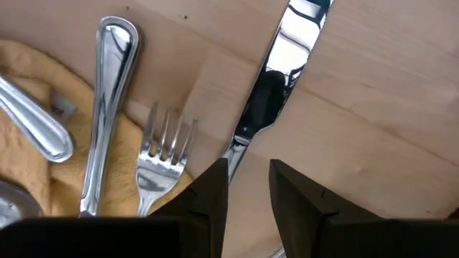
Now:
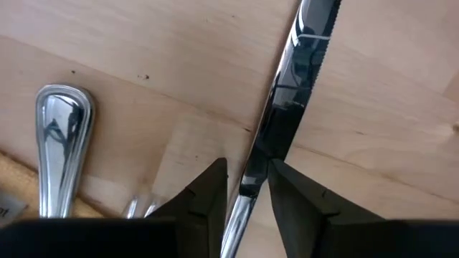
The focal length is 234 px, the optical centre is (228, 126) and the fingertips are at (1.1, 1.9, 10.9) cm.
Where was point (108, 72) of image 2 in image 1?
[155, 10]
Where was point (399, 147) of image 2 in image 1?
[404, 103]
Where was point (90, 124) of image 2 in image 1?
[136, 53]
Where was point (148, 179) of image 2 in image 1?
[178, 109]
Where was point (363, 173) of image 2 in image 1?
[365, 125]
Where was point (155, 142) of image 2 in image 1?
[187, 76]
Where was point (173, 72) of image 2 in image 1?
[207, 14]
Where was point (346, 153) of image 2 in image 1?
[351, 103]
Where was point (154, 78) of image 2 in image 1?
[192, 18]
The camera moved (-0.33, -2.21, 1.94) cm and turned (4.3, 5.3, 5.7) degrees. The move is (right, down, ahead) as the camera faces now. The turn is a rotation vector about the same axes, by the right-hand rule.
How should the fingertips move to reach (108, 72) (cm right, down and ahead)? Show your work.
Same point in image 1: (155, 10)
Lens distortion: small
With the camera's turn undone = (155, 10) rotated by (-4.3, -5.3, -5.7) degrees = (123, 36)
Disparity in y = 36 - 72 = -36 px
Pixels from centre = 36 - 126 = -90 px
Depth = (focal length · move down - pixels from centre · move ahead) / disparity = (234 · (-2.21) - (-90) · 1.94) / (-36) = (-517.14 - (-174.6)) / (-36) = -342.54 / (-36) = 9.5 cm
Right of the camera = (x - centre x) · depth / focal length = (108 - 228) · 9.5 / 234 = -4.9 cm
Down from the camera = (y - centre y) · depth / focal length = (72 - 126) · 9.5 / 234 = -2.2 cm
Offset = (right, down, depth) - fingertips = (-4.9, -2.2, 9.5) - (1.1, 1.9, 10.9) = (-6.0, -4.1, -1.4) cm
Between the fingers? no
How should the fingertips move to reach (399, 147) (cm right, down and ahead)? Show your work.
Same point in image 1: (404, 103)
Lens distortion: small
With the camera's turn undone = (404, 103) rotated by (-4.3, -5.3, -5.7) degrees = (369, 106)
Disparity in y = 106 - 147 = -41 px
Pixels from centre = 106 - 126 = -20 px
Depth = (focal length · move down - pixels from centre · move ahead) / disparity = (234 · (-2.21) - (-20) · 1.94) / (-41) = (-517.14 - (-38.8)) / (-41) = -478.34 / (-41) = 11.7 cm
Right of the camera = (x - centre x) · depth / focal length = (399 - 228) · 11.7 / 234 = 8.5 cm
Down from the camera = (y - centre y) · depth / focal length = (147 - 126) · 11.7 / 234 = 1.1 cm
Offset = (right, down, depth) - fingertips = (8.5, 1.1, 11.7) - (1.1, 1.9, 10.9) = (7.4, -0.8, 0.8) cm
Between the fingers? no
